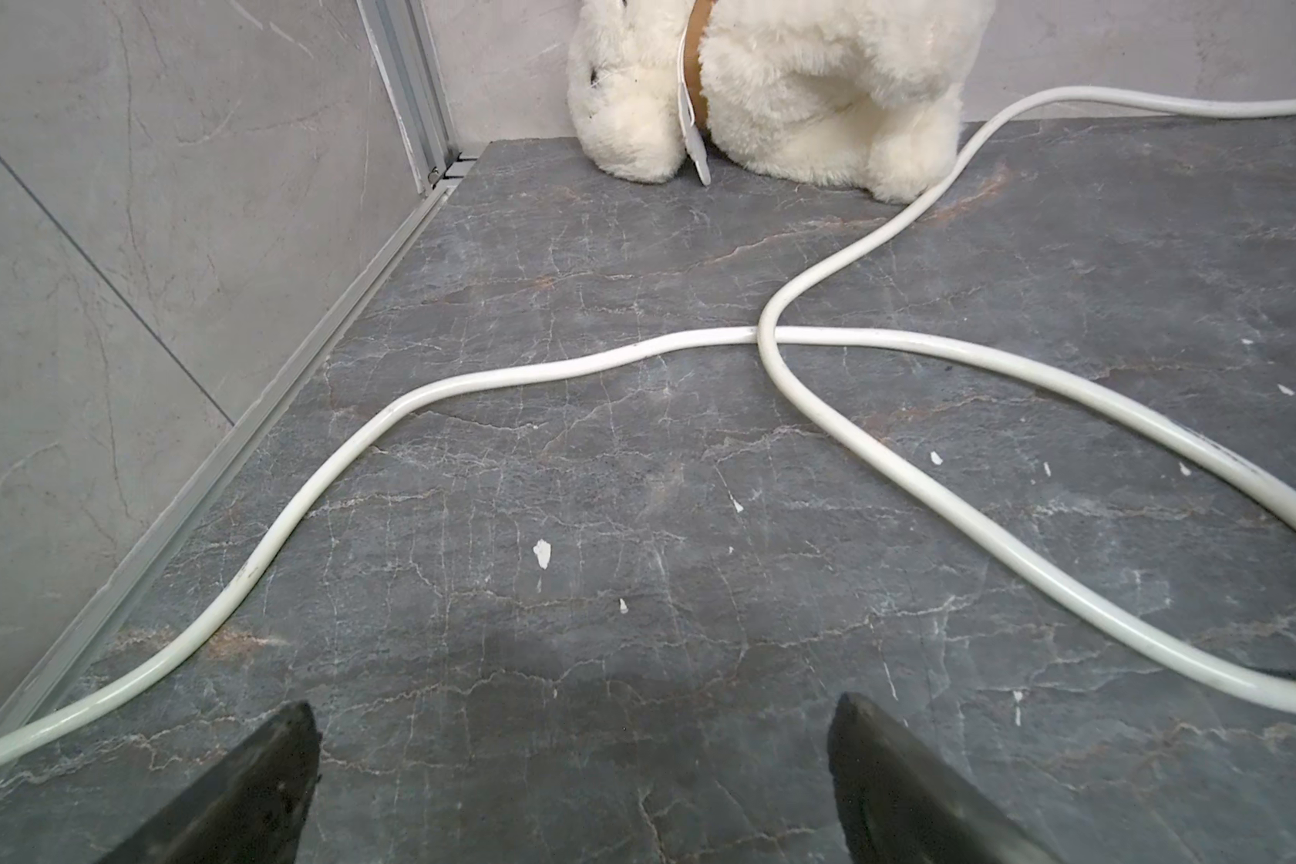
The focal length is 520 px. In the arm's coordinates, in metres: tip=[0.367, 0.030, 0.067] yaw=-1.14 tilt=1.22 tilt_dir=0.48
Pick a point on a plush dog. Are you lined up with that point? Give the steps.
Plush dog: at (781, 87)
Where the gripper would land, going straight down: (604, 801)
Gap right in the picture ≈ 0.109 m
Gap up in the picture ≈ 0.277 m
Picture right, in the arm's axes = (cos(yaw), sin(yaw)) = (cos(-1.14), sin(-1.14)) = (0.418, -0.909)
Picture up, in the arm's axes = (-sin(yaw), cos(yaw)) = (0.909, 0.418)
Move = gap right × picture right + gap up × picture up = 0.109 × (0.418, -0.909) + 0.277 × (0.909, 0.418) = (0.297, 0.017) m
Target = tip + move = (0.367, 0.030) + (0.297, 0.017) = (0.664, 0.047) m
Distance to move = √(0.297² + 0.017²) = 0.297 m
Lined up (within 0.02 m)? 0.297 ≥ 0.02, so no
